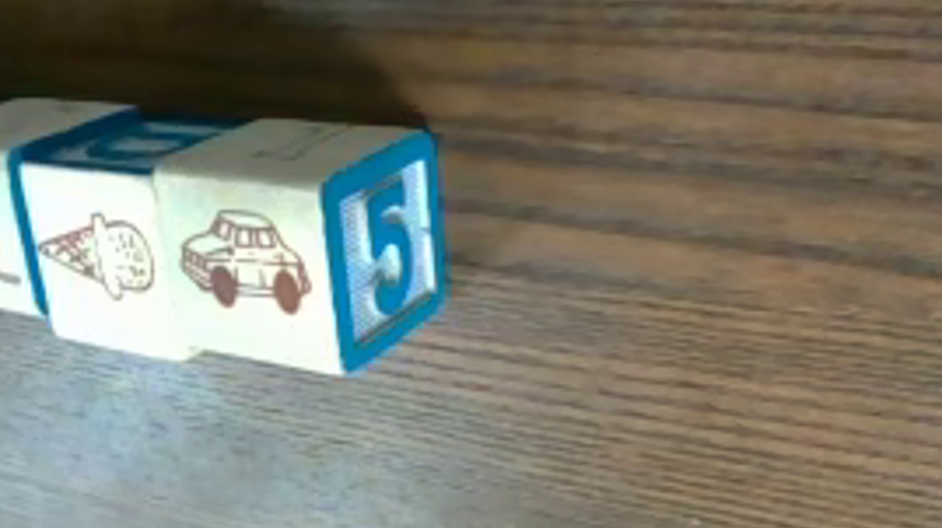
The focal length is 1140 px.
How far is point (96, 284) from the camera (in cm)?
17.5
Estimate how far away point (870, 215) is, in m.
0.148
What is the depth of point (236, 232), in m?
0.158
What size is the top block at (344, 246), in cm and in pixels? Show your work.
Physical size ~ 4.1 cm
Endpoints: (166, 246), (442, 246)
Size in pixels = 442 - 166 = 276 px
